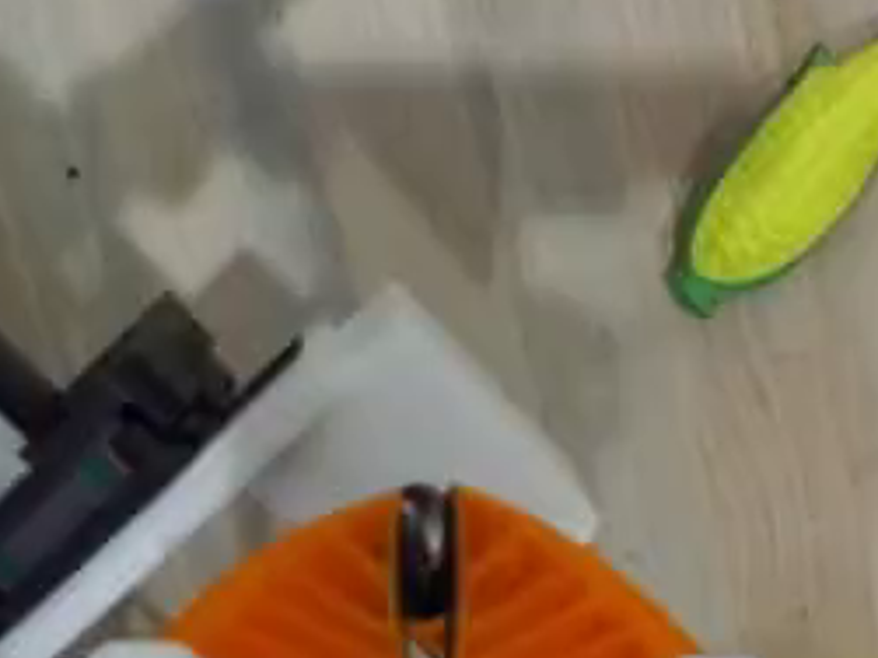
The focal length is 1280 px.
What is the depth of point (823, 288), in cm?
39.5
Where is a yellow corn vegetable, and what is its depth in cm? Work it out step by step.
Pixel: (799, 166)
Opposite edges: (749, 131), (841, 217)
Span in the image = √((841 − 749)² + (217 − 131)²) = 126 px
Physical span ≈ 3.5 cm
Distance = focal length × physical span ÷ span in the image = 1280 × 3.5 ÷ 126 = 35.6 cm
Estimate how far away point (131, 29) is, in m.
0.37
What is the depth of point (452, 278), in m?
0.39
